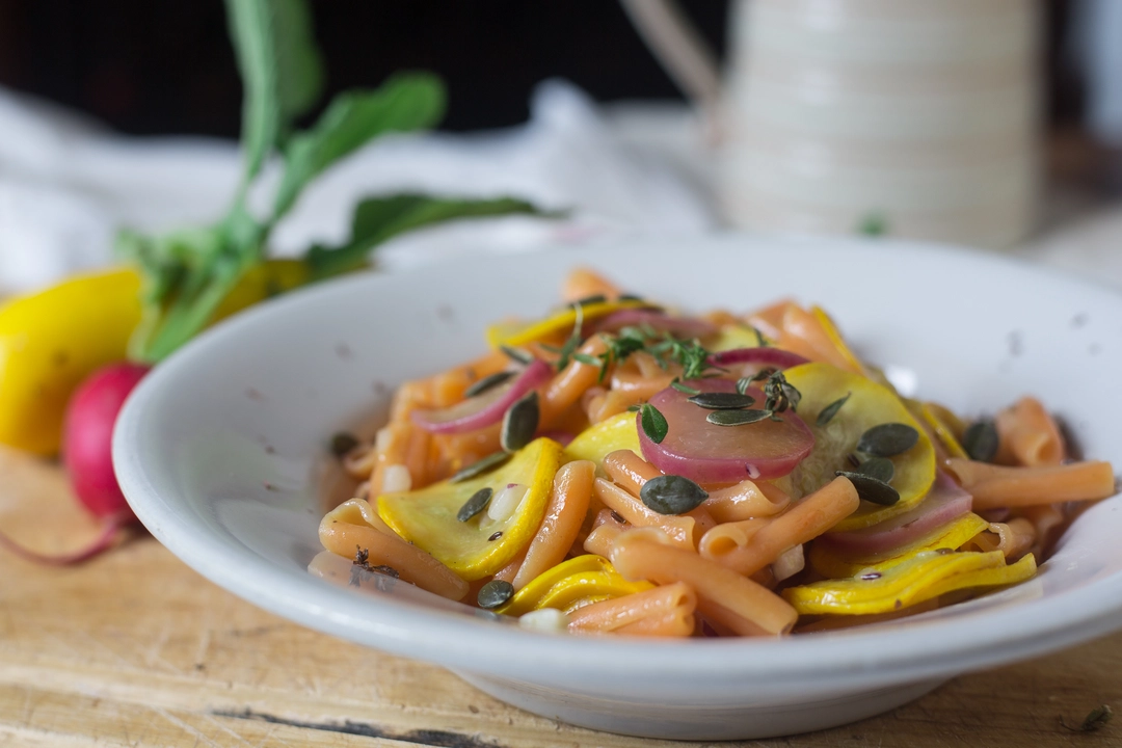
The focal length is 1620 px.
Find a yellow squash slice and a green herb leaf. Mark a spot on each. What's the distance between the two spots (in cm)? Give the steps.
Yellow squash slice: at (909, 582), depth ≈ 28.6 cm
Green herb leaf: at (400, 221), depth ≈ 46.6 cm
Difference across the image ≈ 13.4 cm
Depth difference = 46.6 − 28.6 = 18.0 cm
Total distance = √(difference across the image² + depth difference²) = √(13.4² + 18.0²) = 22.4 cm
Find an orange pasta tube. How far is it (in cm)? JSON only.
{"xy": [705, 582], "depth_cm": 28.4}
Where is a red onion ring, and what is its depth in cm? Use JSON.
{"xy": [905, 524], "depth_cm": 30.9}
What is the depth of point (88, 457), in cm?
40.3
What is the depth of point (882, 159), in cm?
52.7
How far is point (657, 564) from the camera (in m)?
0.28
